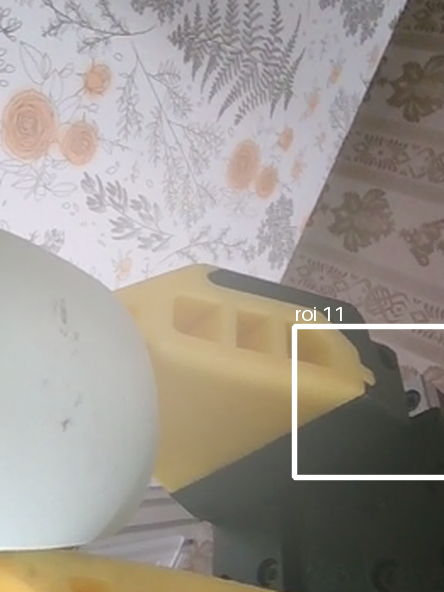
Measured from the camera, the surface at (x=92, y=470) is 3 inches away.
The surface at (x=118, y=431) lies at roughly 4 inches from the camera.
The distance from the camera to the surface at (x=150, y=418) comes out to 4 inches.
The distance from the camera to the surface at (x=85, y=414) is 3 inches.
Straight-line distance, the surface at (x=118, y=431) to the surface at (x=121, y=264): 16 inches.
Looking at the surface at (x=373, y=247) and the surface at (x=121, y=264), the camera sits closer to the surface at (x=121, y=264).
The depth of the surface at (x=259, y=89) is 22 inches.
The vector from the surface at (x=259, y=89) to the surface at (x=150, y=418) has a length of 19 inches.
